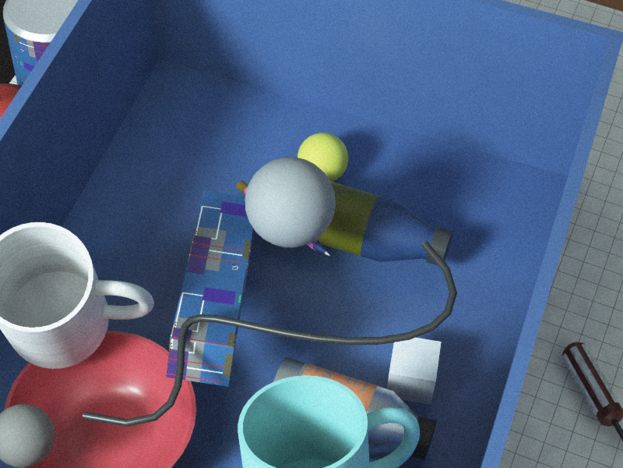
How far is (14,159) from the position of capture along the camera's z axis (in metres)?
0.95

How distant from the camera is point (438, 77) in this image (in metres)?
1.10

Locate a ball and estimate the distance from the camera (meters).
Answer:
(25, 435), 0.878 meters

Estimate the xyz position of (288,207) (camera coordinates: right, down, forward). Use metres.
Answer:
(-0.016, -0.019, 0.939)

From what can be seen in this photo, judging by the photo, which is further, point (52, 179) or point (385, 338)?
point (52, 179)

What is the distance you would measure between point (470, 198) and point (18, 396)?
1.352ft

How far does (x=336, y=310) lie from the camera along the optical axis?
1045mm

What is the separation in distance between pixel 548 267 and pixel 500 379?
0.549 ft

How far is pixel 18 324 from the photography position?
3.150 ft

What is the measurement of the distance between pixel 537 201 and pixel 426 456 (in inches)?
10.36

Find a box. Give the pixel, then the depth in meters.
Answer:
(213, 288), 0.942 meters

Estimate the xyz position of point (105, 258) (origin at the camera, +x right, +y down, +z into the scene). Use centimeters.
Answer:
(-16.7, 2.0, 106.6)

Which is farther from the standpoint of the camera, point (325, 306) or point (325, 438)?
point (325, 306)

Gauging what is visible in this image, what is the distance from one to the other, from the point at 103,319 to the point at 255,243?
17.9cm

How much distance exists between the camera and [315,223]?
0.95 metres

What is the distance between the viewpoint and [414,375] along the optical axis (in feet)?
3.19

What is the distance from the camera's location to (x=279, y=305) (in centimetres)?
104.6

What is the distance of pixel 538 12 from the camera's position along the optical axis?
101.4 cm

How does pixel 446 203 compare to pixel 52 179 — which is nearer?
pixel 52 179
